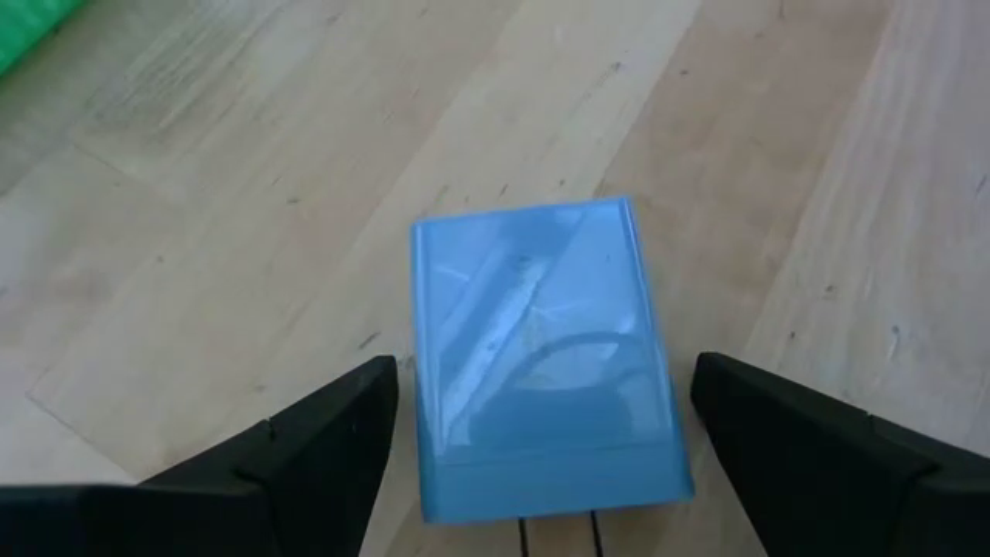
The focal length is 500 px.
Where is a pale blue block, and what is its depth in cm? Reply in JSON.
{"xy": [551, 440], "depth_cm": 8.0}
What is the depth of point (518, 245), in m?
0.09
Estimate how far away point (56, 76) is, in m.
0.14
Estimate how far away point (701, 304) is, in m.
0.11
